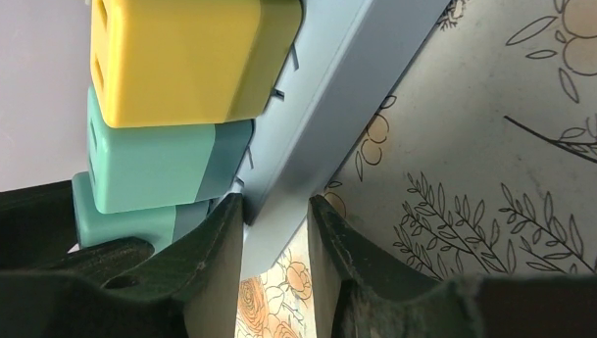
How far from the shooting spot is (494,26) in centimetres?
9.3

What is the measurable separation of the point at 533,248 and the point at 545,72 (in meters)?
0.037

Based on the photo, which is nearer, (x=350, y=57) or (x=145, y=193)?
(x=350, y=57)

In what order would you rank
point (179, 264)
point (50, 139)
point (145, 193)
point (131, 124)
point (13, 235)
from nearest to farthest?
1. point (179, 264)
2. point (131, 124)
3. point (145, 193)
4. point (13, 235)
5. point (50, 139)

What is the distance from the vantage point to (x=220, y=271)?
0.085 m

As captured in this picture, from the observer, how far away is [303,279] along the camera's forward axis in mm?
176

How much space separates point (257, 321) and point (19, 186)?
1.829 feet

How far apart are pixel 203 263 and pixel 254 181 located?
0.055 meters

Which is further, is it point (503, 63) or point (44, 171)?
point (44, 171)

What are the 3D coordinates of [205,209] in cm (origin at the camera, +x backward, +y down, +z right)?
(-15.7, 1.5, -3.5)

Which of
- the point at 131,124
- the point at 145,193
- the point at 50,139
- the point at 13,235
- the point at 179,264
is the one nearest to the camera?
the point at 179,264

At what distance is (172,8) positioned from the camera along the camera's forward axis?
0.280 feet

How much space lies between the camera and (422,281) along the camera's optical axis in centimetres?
7.7

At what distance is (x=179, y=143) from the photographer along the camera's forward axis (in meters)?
0.120

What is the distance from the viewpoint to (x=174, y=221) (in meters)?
0.153

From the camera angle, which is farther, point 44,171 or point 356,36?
point 44,171

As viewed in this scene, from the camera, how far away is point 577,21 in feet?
0.262

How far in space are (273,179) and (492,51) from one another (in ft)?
0.226

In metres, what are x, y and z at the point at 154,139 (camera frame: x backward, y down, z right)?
(-0.116, -0.008, -0.040)

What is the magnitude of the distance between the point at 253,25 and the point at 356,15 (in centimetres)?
2.4

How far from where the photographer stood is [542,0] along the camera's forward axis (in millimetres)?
85

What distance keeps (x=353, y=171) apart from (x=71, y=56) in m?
0.575

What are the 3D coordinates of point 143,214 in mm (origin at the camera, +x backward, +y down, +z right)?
(-146, 16, -54)
